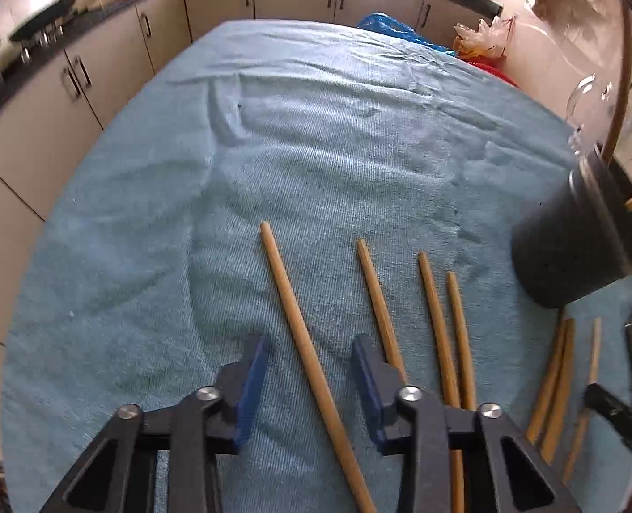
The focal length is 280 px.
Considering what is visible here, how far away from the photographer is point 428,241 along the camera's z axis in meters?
0.157

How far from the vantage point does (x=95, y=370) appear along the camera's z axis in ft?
0.344

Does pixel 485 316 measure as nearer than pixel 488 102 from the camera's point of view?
Yes

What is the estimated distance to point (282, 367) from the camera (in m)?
0.120

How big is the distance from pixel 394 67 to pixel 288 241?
26.4 centimetres

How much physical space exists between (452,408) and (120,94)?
3.935 ft

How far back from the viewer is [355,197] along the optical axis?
16.5 cm

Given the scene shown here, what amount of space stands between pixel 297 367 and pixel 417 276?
3.22 inches

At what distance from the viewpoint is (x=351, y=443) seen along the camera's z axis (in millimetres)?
107

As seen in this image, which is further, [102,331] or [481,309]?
[481,309]

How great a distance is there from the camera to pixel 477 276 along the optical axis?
5.97 inches

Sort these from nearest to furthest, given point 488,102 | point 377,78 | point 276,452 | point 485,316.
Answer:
point 276,452, point 485,316, point 377,78, point 488,102

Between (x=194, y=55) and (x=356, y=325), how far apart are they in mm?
350

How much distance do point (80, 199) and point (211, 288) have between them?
14.1cm

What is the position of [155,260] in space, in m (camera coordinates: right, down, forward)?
(-0.090, 0.001, 0.136)

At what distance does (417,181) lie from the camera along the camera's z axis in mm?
177

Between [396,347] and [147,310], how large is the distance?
129 millimetres

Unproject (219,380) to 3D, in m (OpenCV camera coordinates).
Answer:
(-0.033, 0.042, 0.082)

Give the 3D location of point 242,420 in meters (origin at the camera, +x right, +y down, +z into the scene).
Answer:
(-0.021, 0.048, 0.068)

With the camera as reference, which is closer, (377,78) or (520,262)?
(520,262)

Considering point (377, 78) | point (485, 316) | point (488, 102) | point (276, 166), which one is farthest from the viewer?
point (488, 102)

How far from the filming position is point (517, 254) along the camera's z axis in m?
0.156

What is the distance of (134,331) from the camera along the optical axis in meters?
0.118
